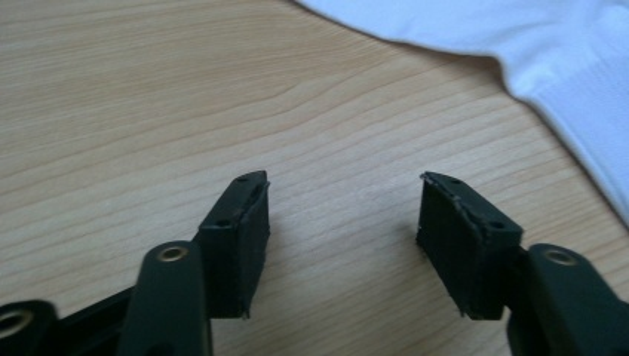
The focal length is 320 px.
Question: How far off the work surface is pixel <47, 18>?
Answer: 0.0 in

